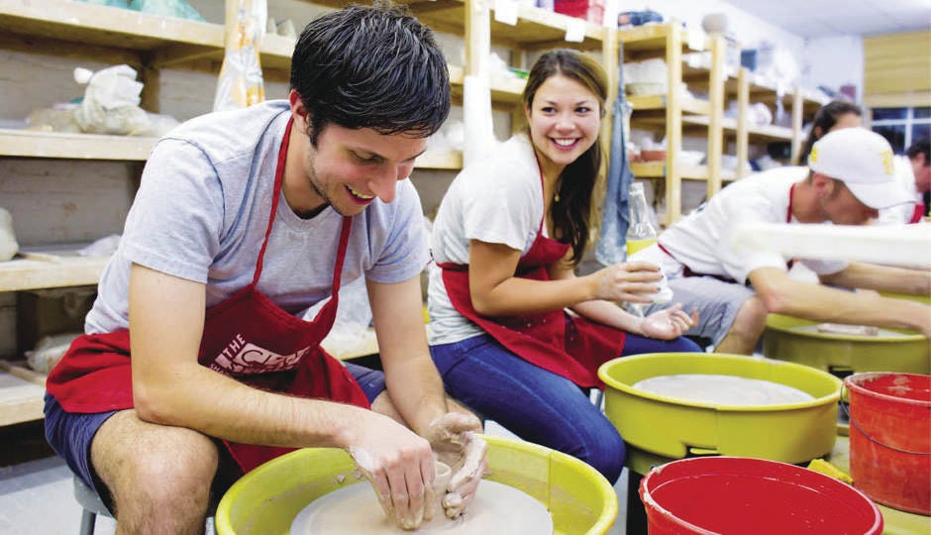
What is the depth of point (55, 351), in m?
2.326
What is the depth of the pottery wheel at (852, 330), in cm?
220.1
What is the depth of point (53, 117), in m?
2.275
